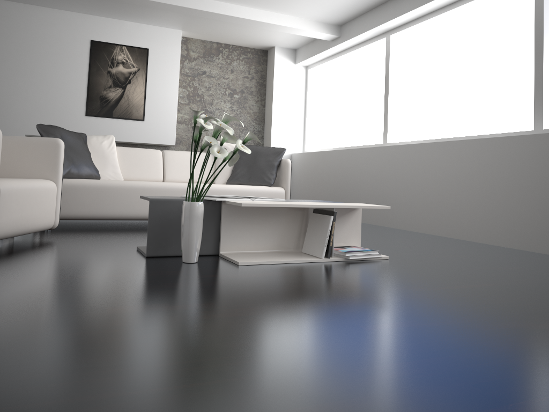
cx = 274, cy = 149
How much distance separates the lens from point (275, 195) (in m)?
4.54

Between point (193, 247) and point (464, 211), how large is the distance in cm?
266

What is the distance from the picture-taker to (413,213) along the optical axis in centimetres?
467

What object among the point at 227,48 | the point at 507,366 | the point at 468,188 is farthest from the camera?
the point at 227,48

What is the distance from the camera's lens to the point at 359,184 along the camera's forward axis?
556 centimetres

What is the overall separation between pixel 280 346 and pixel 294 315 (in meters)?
0.30

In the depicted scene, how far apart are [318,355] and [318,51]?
5855mm

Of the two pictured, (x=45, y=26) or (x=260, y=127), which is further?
(x=260, y=127)

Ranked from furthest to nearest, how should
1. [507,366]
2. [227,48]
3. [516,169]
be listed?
[227,48], [516,169], [507,366]

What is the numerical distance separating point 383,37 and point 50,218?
421 centimetres

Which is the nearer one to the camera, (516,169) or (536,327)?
(536,327)

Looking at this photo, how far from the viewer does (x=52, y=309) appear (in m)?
1.49

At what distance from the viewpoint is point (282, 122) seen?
7.25m

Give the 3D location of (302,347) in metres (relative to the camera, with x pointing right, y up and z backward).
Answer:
(0.07, -0.52, -1.25)

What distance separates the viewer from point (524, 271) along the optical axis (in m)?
2.59

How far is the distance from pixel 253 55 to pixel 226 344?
21.2 feet

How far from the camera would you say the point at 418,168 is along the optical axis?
466 cm

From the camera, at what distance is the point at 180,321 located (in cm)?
143

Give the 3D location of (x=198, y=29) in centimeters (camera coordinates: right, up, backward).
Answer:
(-107, 167, -661)

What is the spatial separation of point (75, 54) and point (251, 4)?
2.40 meters

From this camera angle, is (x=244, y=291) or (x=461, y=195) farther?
(x=461, y=195)

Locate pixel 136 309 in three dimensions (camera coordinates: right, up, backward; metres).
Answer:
(-0.45, -0.52, -1.54)

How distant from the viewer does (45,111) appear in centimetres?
592
